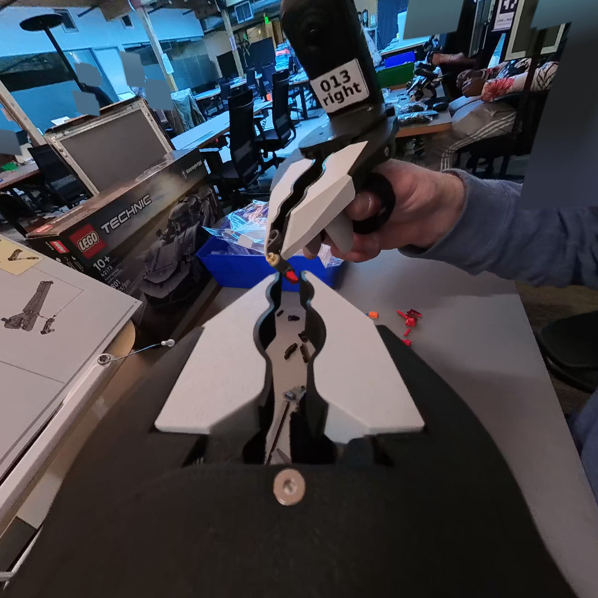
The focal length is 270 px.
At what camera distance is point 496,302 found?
0.449 m

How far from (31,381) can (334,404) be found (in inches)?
12.37

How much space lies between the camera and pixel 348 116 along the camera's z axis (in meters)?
0.221

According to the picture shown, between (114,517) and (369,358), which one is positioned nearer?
(114,517)

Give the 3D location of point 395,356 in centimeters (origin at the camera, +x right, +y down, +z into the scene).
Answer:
(3.0, 1.8, 8.3)

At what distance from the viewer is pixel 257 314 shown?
0.326 feet

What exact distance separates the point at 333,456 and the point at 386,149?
12.73 inches

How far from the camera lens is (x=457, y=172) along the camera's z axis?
24.9 centimetres

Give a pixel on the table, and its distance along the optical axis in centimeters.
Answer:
(455, 327), 42.9 centimeters

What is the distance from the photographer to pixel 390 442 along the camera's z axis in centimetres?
6.0

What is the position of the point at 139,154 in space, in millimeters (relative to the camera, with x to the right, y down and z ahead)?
(-432, -388, 710)

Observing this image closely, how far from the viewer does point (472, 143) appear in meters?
1.633

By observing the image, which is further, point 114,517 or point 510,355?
point 510,355

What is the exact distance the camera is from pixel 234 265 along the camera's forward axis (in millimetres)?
556

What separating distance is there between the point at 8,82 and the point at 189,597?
7804 millimetres

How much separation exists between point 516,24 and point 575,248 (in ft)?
4.710

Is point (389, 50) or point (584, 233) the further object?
point (389, 50)

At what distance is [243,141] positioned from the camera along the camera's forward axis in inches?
89.76
